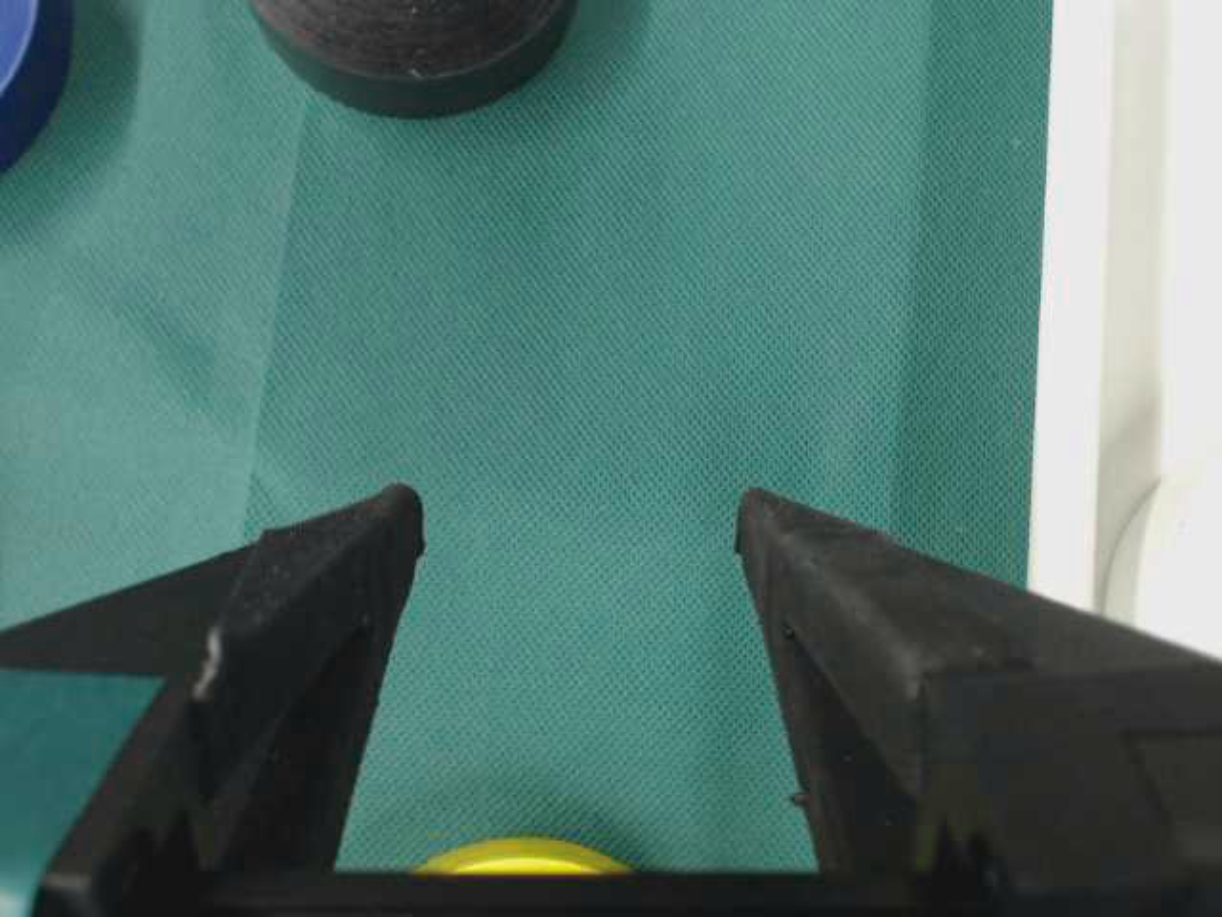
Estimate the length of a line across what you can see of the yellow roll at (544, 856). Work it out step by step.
Real span: about 3.3 cm
Edges: (432, 856), (610, 856)
Apparent span = 610 - 432 = 178 px
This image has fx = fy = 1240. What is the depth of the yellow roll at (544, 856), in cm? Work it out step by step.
Depth = focal length * real span / apparent span = 1240 * 3.3 / 178 = 23.0 cm
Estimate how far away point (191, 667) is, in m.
0.09
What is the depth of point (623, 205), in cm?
25.1
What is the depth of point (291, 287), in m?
0.24
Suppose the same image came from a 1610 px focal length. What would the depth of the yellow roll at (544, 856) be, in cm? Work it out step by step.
Depth = focal length * real span / apparent span = 1610 * 3.3 / 178 = 29.8 cm
